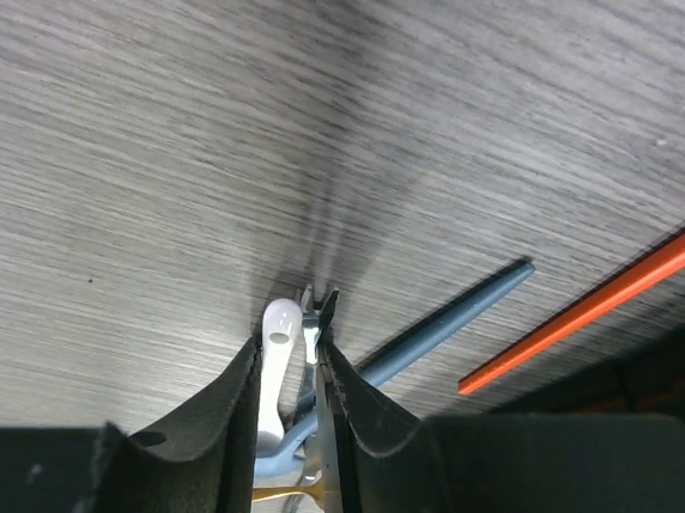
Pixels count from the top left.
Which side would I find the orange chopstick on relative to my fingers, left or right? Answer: right
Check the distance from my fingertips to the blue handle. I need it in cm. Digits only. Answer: 8.4
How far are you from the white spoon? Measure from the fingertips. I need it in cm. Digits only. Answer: 2.0
